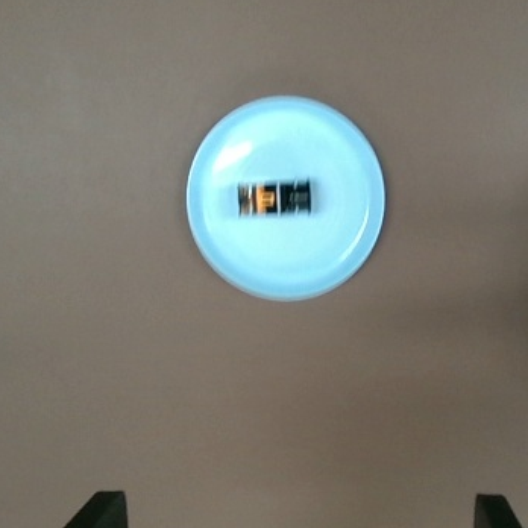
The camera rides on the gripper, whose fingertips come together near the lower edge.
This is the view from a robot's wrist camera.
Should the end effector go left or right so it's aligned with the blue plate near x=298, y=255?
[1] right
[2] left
[2]
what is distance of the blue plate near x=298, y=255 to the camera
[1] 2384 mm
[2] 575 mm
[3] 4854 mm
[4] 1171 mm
[2]
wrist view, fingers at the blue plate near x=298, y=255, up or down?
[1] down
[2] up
[2]
